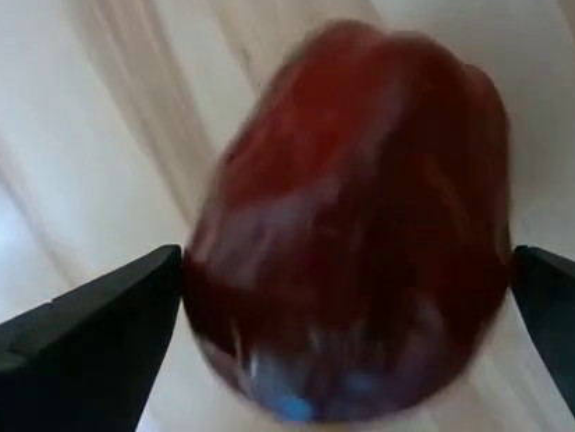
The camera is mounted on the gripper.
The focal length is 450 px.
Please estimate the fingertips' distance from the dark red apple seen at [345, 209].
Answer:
approximately 3.3cm
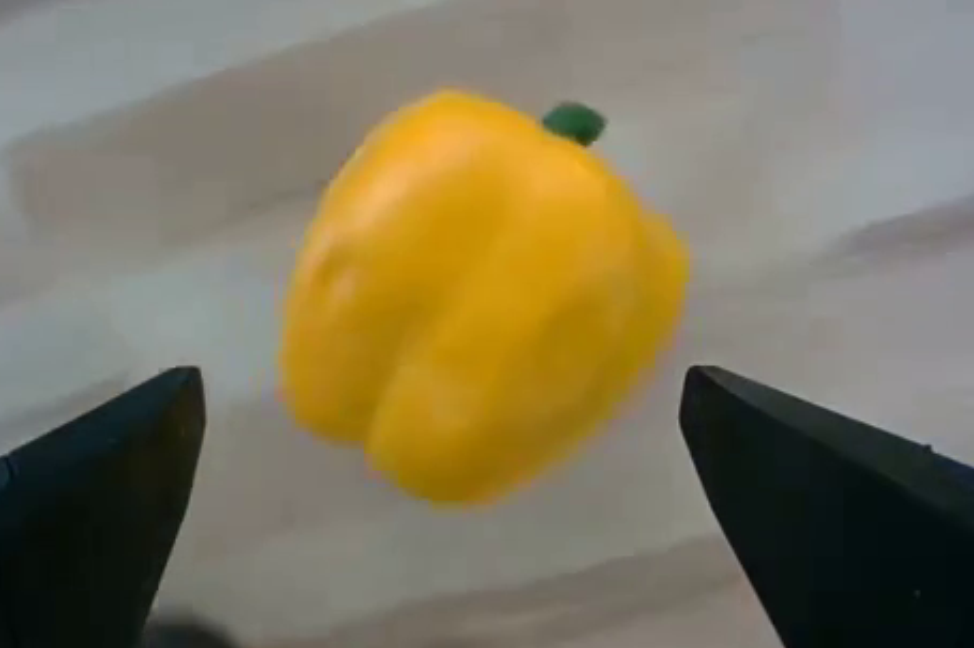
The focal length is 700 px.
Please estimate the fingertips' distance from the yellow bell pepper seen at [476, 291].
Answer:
approximately 1.9cm
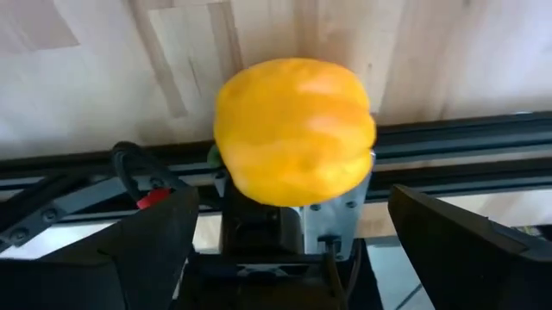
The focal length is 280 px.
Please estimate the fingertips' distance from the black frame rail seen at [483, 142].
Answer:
approximately 17.3cm
